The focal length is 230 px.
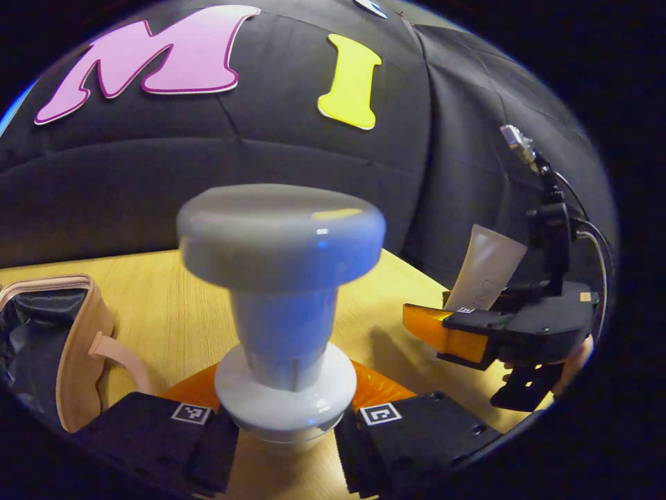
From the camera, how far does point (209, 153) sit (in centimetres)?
28.2

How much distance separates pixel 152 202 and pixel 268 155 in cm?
22.2

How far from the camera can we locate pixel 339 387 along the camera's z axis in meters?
0.077

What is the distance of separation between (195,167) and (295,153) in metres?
0.182

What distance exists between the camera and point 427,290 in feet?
1.273

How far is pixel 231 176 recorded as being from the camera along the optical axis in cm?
32.9

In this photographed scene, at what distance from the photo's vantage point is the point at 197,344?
0.611 feet

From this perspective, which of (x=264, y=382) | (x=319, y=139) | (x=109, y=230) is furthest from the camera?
(x=319, y=139)

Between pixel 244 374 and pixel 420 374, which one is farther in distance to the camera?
pixel 420 374

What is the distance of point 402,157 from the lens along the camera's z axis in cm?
53.2

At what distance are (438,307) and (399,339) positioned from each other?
0.409 ft

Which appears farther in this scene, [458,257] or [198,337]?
[458,257]

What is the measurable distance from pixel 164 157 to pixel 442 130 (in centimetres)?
71.7

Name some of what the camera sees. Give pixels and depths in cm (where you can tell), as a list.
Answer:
- suitcase [46,340]
- pale pump bottle [282,305]: 4.5 cm
- white tube [486,267]

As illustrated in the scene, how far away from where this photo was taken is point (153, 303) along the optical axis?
217 mm

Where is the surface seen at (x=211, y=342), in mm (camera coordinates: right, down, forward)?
(-127, 116, 195)

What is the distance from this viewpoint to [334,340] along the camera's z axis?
0.798 ft

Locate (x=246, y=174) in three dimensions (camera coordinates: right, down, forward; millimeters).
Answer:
(-143, -150, 343)
